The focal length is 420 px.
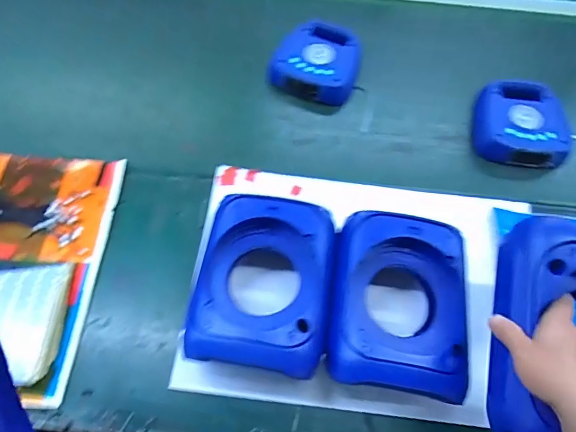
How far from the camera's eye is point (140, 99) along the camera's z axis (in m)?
0.717

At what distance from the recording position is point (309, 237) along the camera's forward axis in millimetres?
542

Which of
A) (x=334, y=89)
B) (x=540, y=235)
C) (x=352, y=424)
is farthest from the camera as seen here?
(x=334, y=89)

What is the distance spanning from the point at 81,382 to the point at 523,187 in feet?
2.474

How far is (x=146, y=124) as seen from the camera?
723 mm

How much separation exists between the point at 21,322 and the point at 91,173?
9.75 inches

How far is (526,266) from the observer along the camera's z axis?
43.6 centimetres

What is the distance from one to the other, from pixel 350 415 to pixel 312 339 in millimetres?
127

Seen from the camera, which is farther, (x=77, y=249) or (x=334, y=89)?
(x=334, y=89)

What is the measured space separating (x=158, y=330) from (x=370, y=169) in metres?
0.448

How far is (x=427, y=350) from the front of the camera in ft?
1.618

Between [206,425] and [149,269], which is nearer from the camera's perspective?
[206,425]

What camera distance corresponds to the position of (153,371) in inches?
21.74

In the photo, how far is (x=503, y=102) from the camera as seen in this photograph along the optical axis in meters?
0.730

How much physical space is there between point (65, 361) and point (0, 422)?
24.8 centimetres

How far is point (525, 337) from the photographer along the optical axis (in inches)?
15.63

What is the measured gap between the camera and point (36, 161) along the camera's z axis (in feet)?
2.244

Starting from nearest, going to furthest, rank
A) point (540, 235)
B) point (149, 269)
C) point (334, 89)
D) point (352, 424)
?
point (540, 235)
point (352, 424)
point (149, 269)
point (334, 89)

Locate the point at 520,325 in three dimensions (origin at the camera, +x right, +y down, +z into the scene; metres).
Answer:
(0.235, 0.110, 0.423)

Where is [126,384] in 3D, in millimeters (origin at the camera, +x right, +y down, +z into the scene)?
(-209, 218, 544)

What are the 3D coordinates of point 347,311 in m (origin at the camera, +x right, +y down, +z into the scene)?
(0.072, 0.116, 0.506)

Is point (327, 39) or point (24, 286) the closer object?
point (24, 286)

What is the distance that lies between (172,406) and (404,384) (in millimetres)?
292
